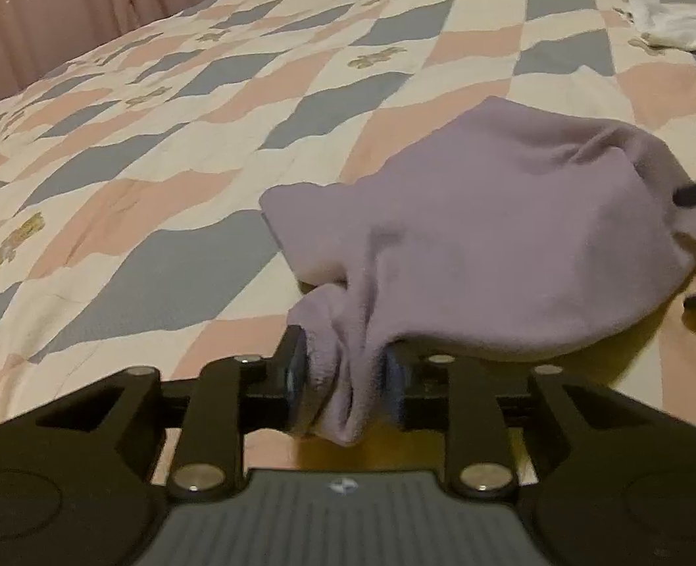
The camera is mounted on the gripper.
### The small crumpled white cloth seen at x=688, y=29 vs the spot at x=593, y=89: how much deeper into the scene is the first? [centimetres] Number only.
9

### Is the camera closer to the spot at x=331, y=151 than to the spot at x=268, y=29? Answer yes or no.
Yes.

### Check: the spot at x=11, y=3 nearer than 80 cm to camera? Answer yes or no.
No.

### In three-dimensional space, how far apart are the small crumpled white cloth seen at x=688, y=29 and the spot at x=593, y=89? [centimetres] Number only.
30

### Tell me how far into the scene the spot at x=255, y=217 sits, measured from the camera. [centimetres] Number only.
35

